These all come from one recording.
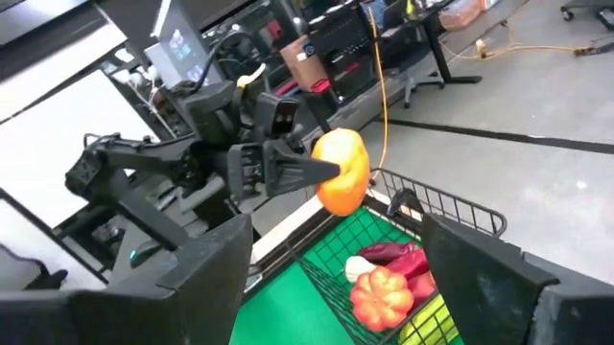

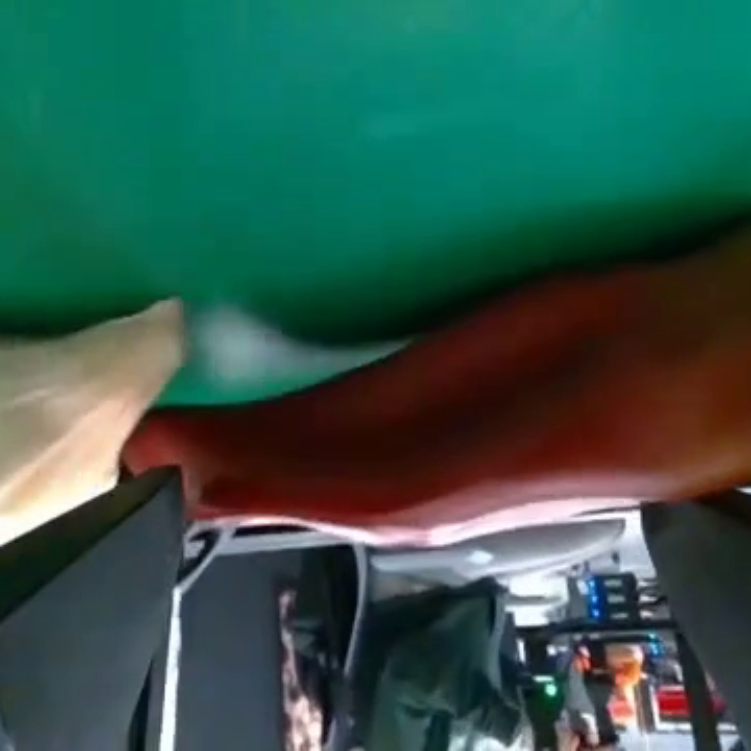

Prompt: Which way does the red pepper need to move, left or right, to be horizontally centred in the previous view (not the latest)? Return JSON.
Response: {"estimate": "left"}

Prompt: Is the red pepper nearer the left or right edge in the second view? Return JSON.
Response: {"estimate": "right"}

